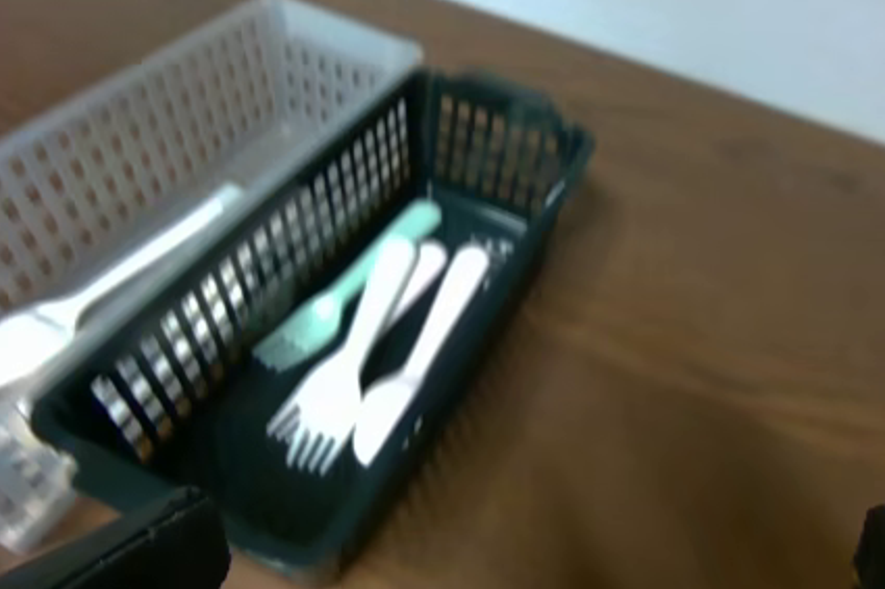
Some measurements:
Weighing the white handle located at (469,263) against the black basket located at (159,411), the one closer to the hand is the black basket.
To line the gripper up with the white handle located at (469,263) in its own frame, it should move 1.7 inches to the left and 3.1 inches down.
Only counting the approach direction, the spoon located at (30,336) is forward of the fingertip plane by 8.9 inches.
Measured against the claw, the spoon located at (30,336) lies left.
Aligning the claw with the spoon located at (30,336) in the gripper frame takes 10.1 inches to the left and 3.3 inches down.
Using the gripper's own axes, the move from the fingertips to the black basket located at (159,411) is 6.6 inches to the left, 3.8 inches down and 7.1 inches forward.
